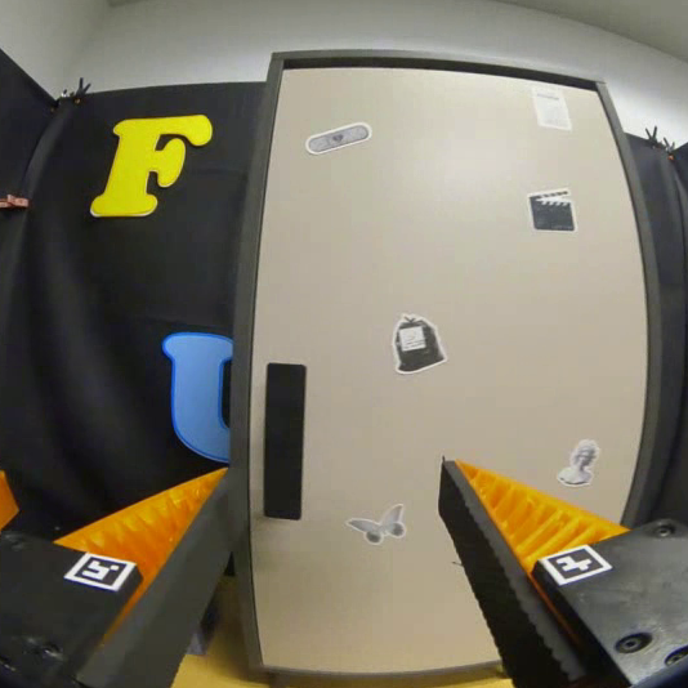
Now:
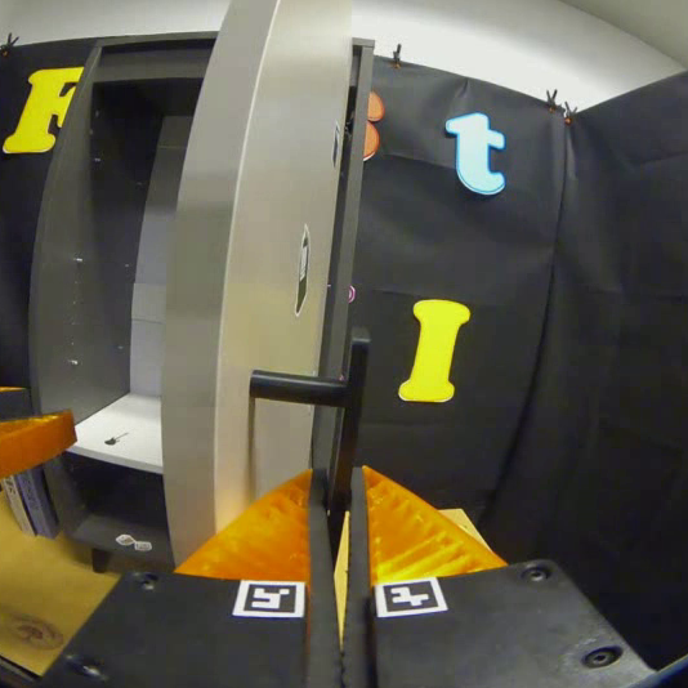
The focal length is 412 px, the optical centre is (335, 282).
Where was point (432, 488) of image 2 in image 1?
hidden
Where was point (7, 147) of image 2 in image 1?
[95, 209]
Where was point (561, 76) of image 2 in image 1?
[648, 114]
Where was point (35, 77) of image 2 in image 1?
[122, 128]
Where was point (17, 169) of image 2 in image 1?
[112, 235]
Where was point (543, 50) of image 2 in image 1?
[624, 89]
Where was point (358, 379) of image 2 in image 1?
moved
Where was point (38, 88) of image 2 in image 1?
[126, 140]
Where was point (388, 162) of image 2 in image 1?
hidden
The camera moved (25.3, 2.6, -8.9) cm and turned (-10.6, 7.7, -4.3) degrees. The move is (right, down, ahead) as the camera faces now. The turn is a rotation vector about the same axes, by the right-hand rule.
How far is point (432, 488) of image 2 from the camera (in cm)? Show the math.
In image 1: hidden, so can't triangulate
Depth by eye ≈ 109.0 cm
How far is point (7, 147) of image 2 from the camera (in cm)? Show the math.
In image 1: (95, 209)
Lens distortion: too large to triangulate
Depth by eye ≈ 85.8 cm
